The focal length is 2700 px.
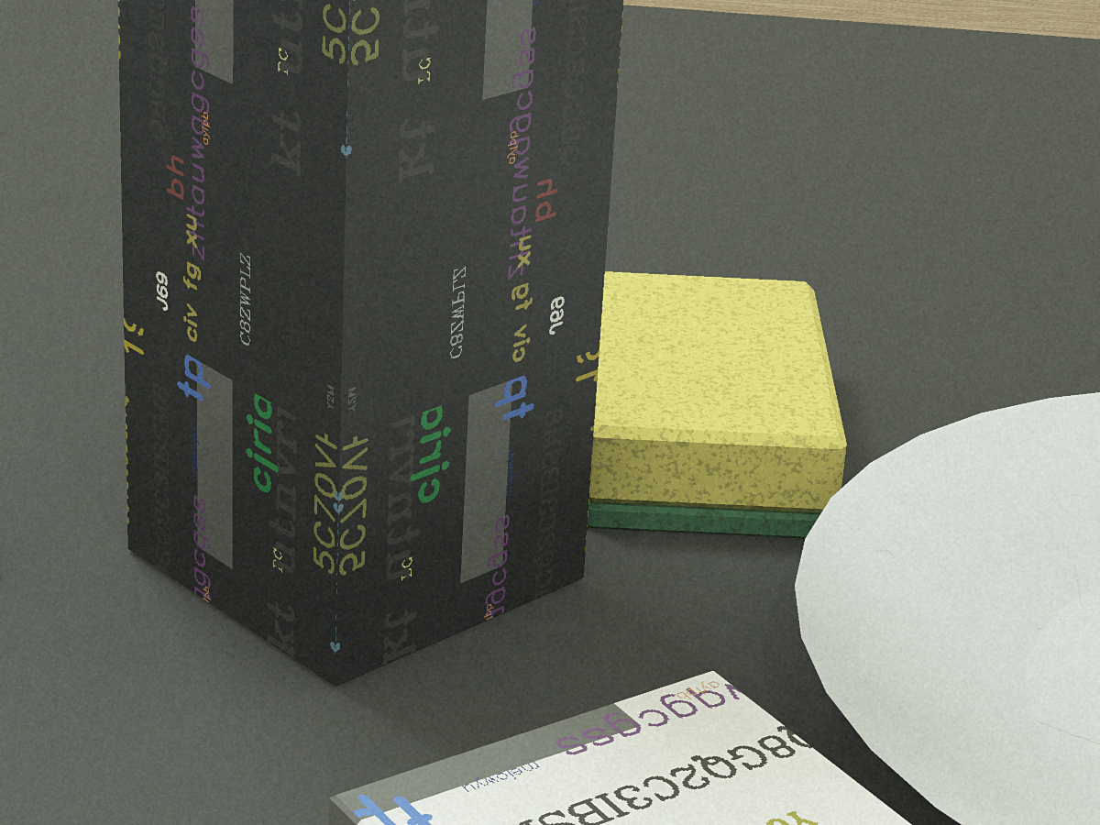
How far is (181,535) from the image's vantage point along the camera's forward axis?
1.797 feet

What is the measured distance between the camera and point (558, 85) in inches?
19.83

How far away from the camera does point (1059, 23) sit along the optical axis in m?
3.982

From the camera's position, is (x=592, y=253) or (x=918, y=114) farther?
(x=918, y=114)

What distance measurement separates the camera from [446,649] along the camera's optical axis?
1.763ft

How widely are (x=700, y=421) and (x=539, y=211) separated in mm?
85

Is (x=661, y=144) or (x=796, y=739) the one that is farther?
(x=661, y=144)

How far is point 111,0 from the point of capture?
2.904 feet

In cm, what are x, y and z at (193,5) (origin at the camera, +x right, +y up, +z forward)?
(-6.5, 7.5, 49.3)

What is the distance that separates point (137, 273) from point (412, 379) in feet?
0.215

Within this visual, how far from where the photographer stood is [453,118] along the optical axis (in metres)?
0.487

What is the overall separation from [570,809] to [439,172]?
0.122m

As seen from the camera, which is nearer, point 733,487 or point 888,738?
point 888,738

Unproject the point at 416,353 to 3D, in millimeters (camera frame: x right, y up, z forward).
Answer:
(-25, 11, 503)

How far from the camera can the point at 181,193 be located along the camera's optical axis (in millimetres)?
513

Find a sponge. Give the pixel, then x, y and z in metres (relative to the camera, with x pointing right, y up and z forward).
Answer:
[713,408], at (0.035, 0.001, 0.585)

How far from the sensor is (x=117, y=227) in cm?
71.7

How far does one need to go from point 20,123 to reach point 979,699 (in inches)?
15.00
